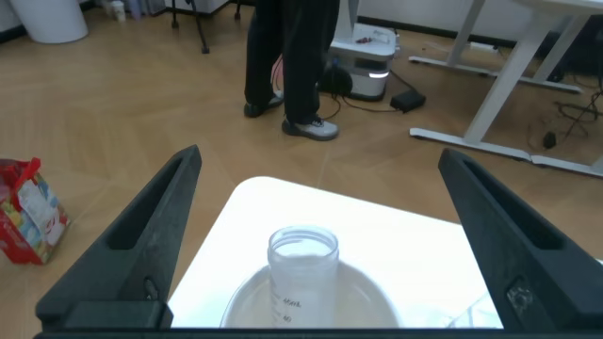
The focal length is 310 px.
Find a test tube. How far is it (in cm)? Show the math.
Position in the image: (302, 245)
Opposite edges: (270, 276), (335, 276)
Size in pixels = 335 - 270 = 65 px
Real size: about 3.1 cm
Distance from the camera = focal length * real size / size in pixels = 310 * 3.1 / 65 = 14.8 cm
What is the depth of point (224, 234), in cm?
25.4
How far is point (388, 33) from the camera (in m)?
1.81
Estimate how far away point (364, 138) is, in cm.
151.8
